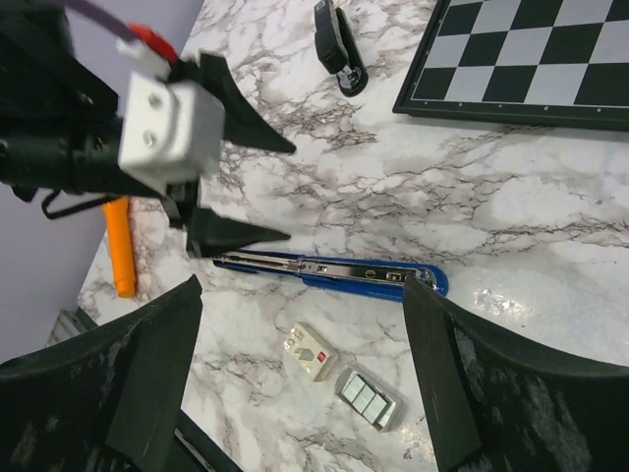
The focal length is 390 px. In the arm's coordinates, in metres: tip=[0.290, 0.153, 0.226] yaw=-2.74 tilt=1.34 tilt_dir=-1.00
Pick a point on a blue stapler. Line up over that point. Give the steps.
Blue stapler: pixel (376, 279)
Spot straight below the gripper: (462, 349)
Gap right in the image ≈ -0.057 m
Gap up in the image ≈ 0.062 m
Image right, in the arm's axes = (cos(yaw), sin(yaw)) = (cos(-2.74), sin(-2.74)) = (-0.920, -0.391)
Image up, in the arm's axes = (-sin(yaw), cos(yaw)) = (0.391, -0.920)
Move = gap right * image right + gap up * image up = -0.057 * (-0.920, -0.391) + 0.062 * (0.391, -0.920) = (0.077, -0.035) m
Goal = tip + move = (0.290, 0.153) + (0.077, -0.035) = (0.367, 0.118) m
Length of the move = sqrt(0.077^2 + (-0.035)^2) = 0.085 m
Already lined up (within 0.02 m)? 0.085 >= 0.02, so no
